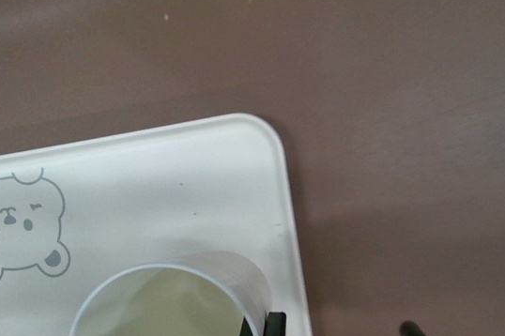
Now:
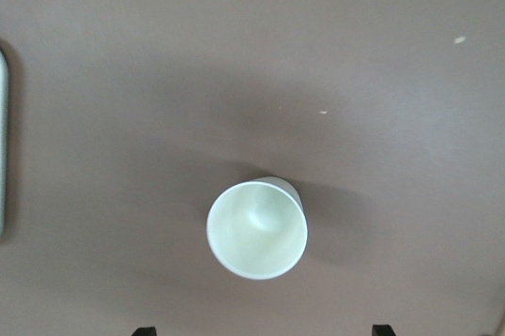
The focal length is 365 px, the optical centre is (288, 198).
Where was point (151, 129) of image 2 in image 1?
[491, 149]
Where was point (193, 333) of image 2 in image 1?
out of view
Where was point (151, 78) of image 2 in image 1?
[473, 85]
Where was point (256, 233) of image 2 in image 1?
out of view
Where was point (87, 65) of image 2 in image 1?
[382, 102]
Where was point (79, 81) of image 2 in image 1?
[375, 127]
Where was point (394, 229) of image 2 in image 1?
out of view
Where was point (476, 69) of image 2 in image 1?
out of view
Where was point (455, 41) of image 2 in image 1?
out of view
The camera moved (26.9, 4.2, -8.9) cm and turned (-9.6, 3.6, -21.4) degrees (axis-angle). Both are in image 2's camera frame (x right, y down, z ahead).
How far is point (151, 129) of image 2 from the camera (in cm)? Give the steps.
Match in image 1: (491, 149)
Lens distortion: small
Corrected for the turn = (491, 149) rotated by (9.6, -3.6, 21.4) degrees = (481, 163)
Shift in x = 481 - 151 = 330 px
Pixels from centre = 481 - 288 = 193 px
Depth = (focal length · move right - pixels from centre · move ahead) / shift = (365 · 26.9 - 193 · (-8.9)) / 330 = (9818.5 - (-1717.7)) / 330 = 11536.2 / 330 = 35.0 cm
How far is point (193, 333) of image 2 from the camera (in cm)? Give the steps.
Match in image 1: out of view, so can't triangulate
Depth by eye ≈ 39.2 cm
